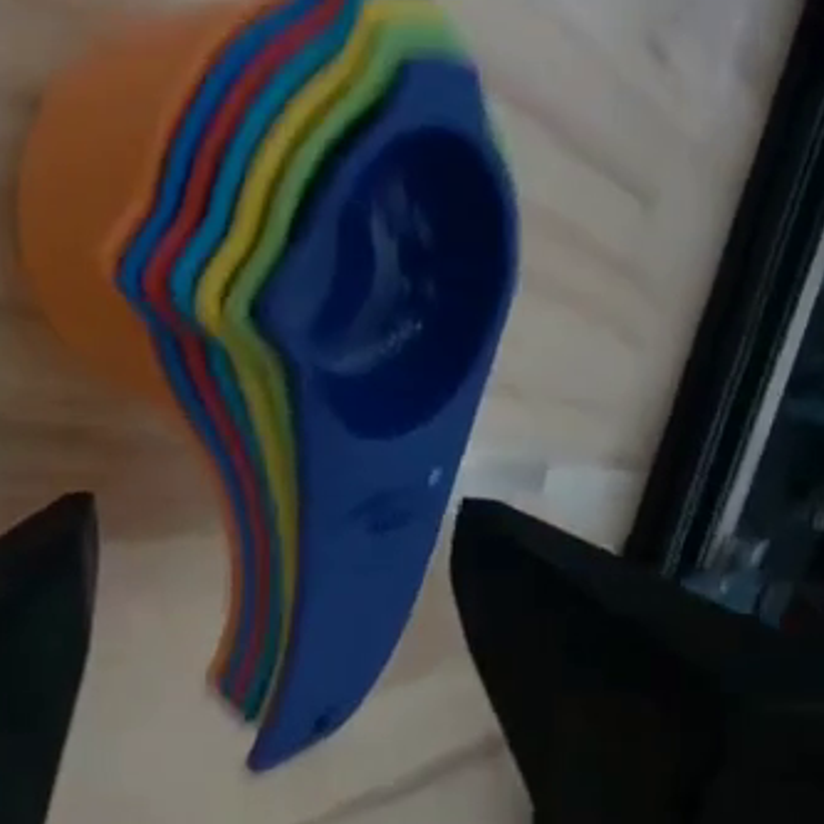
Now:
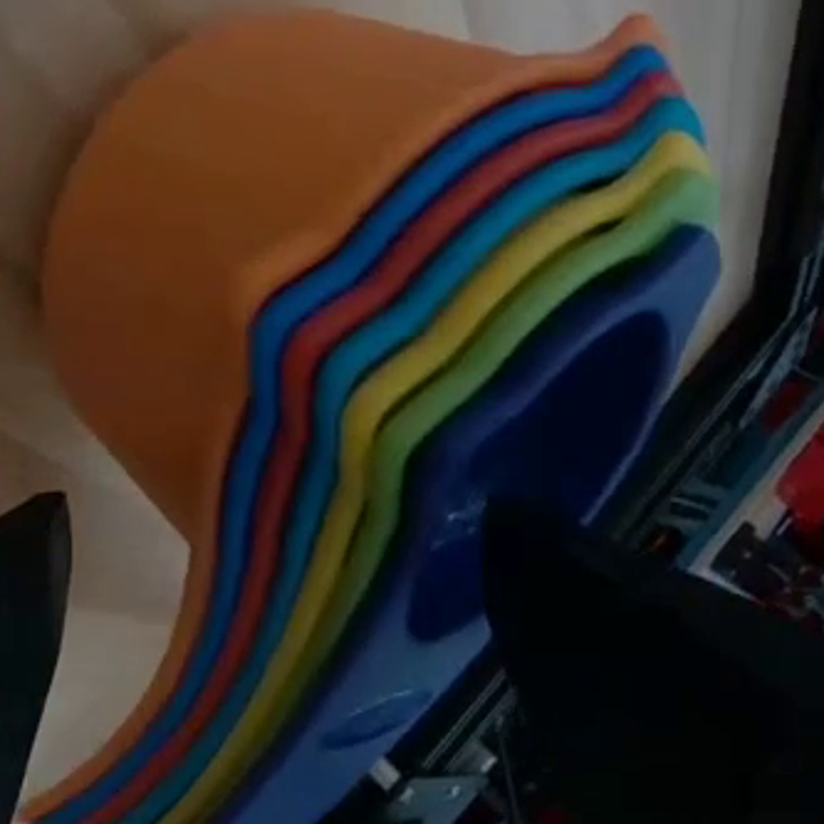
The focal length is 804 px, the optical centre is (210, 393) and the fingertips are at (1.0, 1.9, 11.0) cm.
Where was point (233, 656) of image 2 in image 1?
[251, 506]
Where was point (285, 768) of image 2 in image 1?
[314, 551]
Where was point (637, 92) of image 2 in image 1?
out of view
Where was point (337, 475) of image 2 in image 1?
[225, 352]
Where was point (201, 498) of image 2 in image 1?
[172, 408]
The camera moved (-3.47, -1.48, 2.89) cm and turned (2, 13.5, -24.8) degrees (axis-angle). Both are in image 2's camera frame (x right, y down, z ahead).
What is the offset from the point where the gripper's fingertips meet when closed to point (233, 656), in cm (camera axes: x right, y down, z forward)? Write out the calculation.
In image 1: (251, 506)
Lens distortion: small
Without the rotation = (251, 506) rotated by (-2, -13.5, 24.8) degrees = (6, 503)
Disparity in x = 6 − 233 = -227 px
Pixels from centre = 6 − 210 = -204 px
Depth = (focal length × move right − pixels from centre × move ahead) / disparity = (804 × (-3.47) − (-204) × 2.89) / (-227) = (-2789.88 − (-589.56)) / (-227) = -2200.32 / (-227) = 9.7 cm
Right of the camera = (x − centre x) × depth / focal length = (233 − 210) × 9.7 / 804 = 0.3 cm
Down from the camera = (y − centre y) × depth / focal length = (656 − 393) × 9.7 / 804 = 3.2 cm
From the fingertips = (right, down, depth) − fingertips = (0.3, 3.2, 9.7) − (1.0, 1.9, 11.0) = (-0.7, 1.3, -1.3) cm
Is that point where the fingertips would close? yes
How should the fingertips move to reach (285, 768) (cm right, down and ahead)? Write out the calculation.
In image 1: (314, 551)
Lens distortion: small
Without the rotation = (314, 551) rotated by (-2, -13.5, 24.8) degrees = (46, 570)
Disparity in x = 46 − 285 = -239 px
Pixels from centre = 46 − 210 = -164 px
Depth = (focal length × move right − pixels from centre × move ahead) / disparity = (804 × (-3.47) − (-164) × 2.89) / (-239) = (-2789.88 − (-473.96)) / (-239) = -2315.92 / (-239) = 9.7 cm
Right of the camera = (x − centre x) × depth / focal length = (285 − 210) × 9.7 / 804 = 0.9 cm
Down from the camera = (y − centre y) × depth / focal length = (768 − 393) × 9.7 / 804 = 4.5 cm
From the fingertips = (right, down, depth) − fingertips = (0.9, 4.5, 9.7) − (1.0, 1.9, 11.0) = (-0.1, 2.6, -1.3) cm
Is that point where the fingertips would close? no
